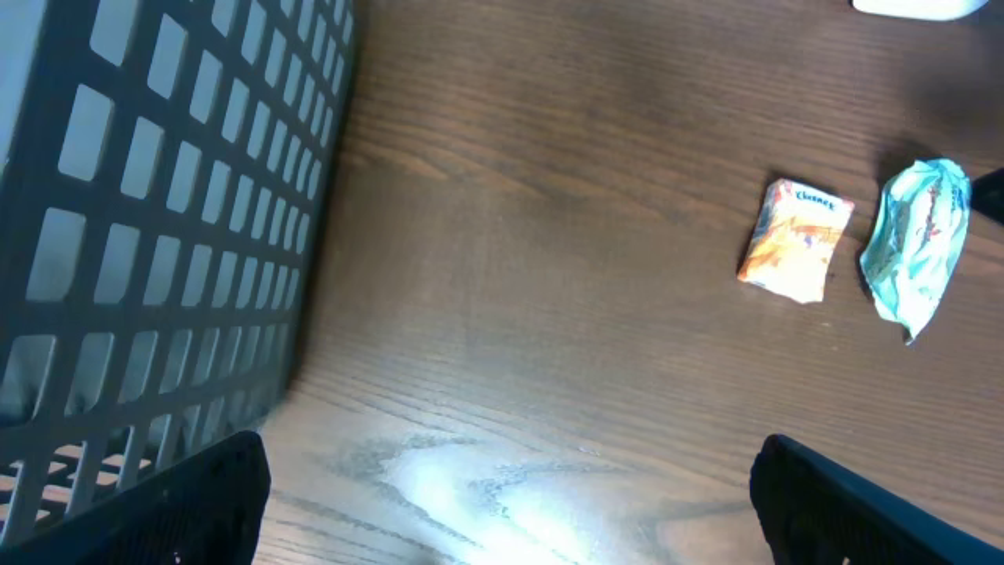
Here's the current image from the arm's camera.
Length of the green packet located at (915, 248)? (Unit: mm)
113
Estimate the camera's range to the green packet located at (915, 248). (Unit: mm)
330
